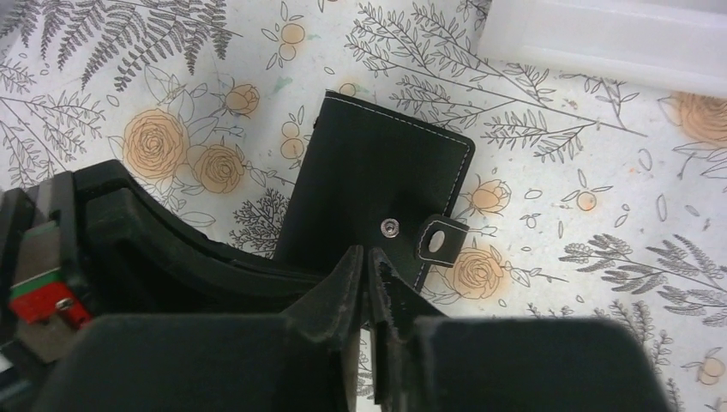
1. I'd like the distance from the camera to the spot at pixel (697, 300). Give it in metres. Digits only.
0.176
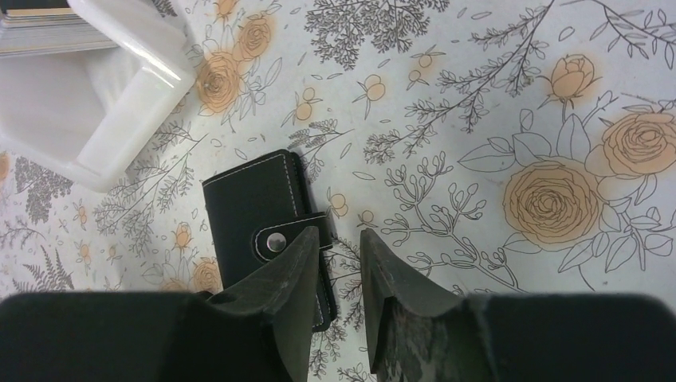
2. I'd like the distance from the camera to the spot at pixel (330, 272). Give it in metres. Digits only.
0.204
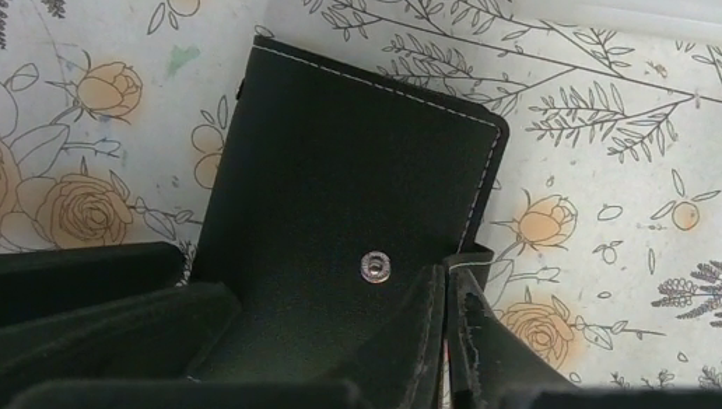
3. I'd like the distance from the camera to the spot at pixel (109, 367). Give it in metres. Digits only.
0.146
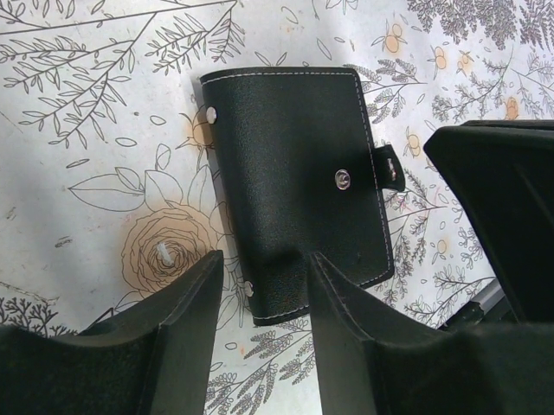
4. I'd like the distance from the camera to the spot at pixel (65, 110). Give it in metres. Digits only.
0.129
